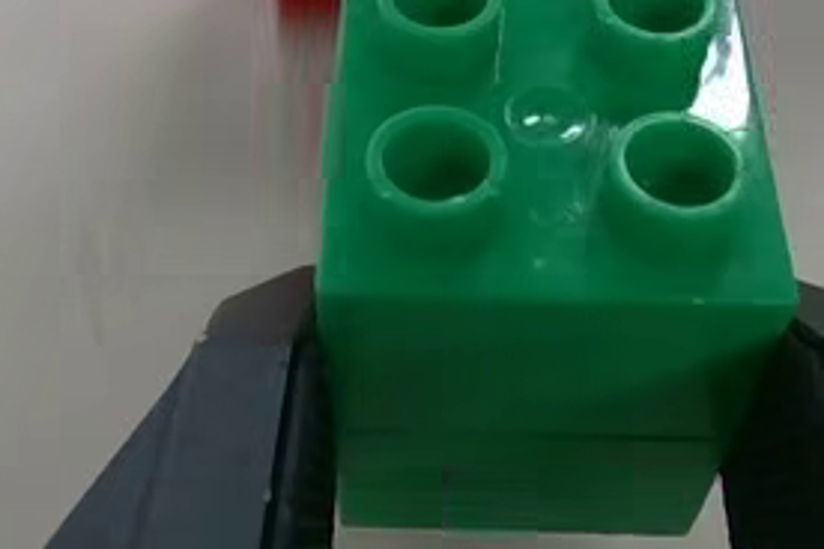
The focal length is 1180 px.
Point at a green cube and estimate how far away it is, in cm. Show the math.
Pixel: (556, 264)
Opposite edges: (325, 195), (776, 206)
Size in the image = √((776 - 325)² + (206 - 195)²) = 451 px
Real size ≈ 3.2 cm
Depth = focal length × real size / size in the image = 1180 × 3.2 / 451 = 8.4 cm
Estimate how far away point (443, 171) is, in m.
0.087
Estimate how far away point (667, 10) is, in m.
0.096
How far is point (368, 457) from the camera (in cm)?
9.5
